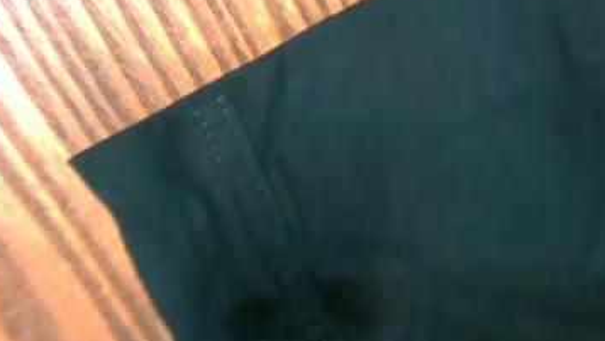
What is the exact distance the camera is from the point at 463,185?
16.9 cm

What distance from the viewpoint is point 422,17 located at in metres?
0.153

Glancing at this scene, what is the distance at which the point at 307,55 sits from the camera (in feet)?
0.494

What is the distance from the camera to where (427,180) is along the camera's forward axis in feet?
0.546

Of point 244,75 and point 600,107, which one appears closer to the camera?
point 244,75

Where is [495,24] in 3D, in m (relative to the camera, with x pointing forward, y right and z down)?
(0.157, 0.055, -0.041)

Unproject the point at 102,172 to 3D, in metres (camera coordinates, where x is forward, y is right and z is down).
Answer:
(0.149, -0.054, 0.001)

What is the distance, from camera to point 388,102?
15.8cm

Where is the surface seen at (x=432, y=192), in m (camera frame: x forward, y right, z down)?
(0.168, 0.040, 0.007)

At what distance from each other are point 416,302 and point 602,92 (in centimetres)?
8.7

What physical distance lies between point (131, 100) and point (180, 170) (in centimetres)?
2.3

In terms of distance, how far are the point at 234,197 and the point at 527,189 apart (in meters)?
0.092

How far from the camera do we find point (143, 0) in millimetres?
140

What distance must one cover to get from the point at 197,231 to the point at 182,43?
0.171ft

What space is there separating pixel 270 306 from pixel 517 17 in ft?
0.365

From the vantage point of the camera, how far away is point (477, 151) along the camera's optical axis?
0.167 meters

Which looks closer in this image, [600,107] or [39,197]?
[39,197]

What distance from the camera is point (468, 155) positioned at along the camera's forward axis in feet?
0.547

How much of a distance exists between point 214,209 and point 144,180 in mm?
21

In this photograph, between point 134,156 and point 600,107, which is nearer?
point 134,156

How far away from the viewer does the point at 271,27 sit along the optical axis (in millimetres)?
147
